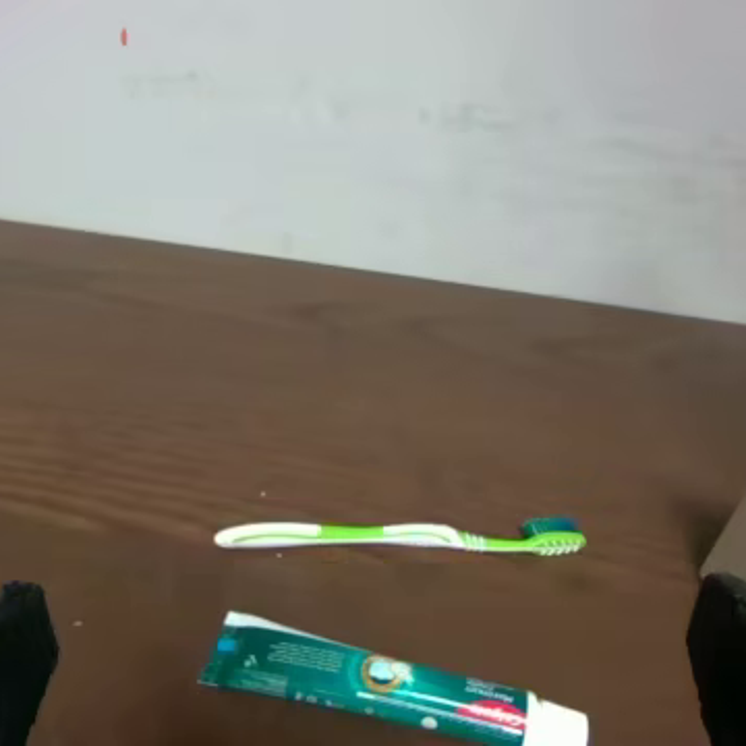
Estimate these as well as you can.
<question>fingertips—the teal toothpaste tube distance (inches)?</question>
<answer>7.3</answer>
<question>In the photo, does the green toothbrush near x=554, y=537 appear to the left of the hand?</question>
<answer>no</answer>
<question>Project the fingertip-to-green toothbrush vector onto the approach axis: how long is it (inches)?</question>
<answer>8.1</answer>
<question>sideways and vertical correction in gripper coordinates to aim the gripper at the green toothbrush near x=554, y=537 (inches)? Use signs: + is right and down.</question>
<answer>4.1, 6.2</answer>
